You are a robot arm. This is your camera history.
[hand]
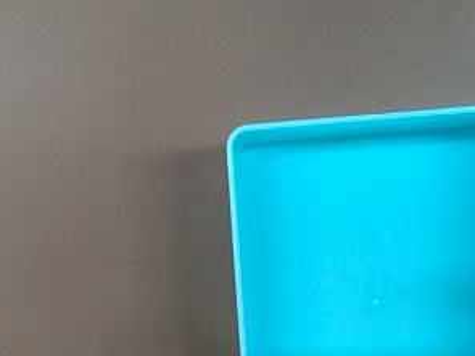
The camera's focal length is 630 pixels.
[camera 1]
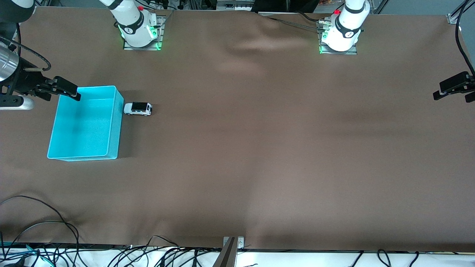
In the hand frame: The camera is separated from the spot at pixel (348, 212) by 55.2 centimeters.
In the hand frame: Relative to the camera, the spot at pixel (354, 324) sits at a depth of 55.7 centimeters.
